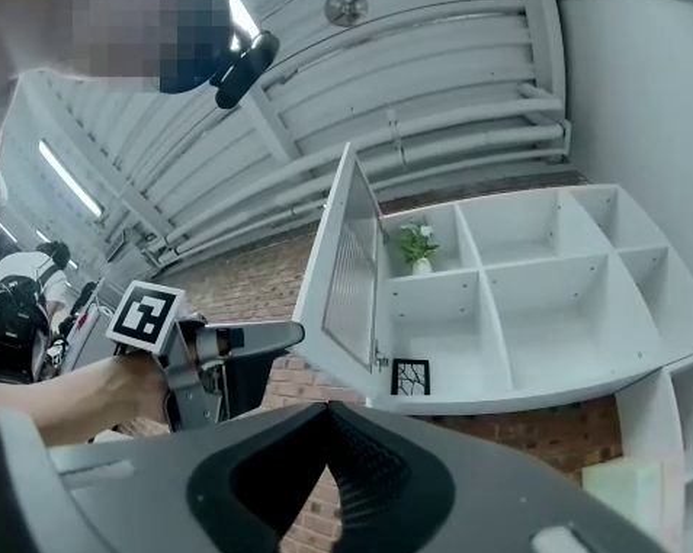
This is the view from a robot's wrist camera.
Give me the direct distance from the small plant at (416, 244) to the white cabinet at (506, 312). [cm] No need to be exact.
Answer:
Estimated: 40cm.
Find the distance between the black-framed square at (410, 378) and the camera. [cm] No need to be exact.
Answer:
I'd estimate 61cm.
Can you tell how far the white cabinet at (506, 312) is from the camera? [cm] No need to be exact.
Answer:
That's 65cm.
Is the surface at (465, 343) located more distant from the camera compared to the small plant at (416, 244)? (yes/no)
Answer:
No
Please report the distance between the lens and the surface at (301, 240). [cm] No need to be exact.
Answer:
Its depth is about 156cm.
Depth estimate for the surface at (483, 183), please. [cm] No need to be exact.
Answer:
Somewhere near 122cm.
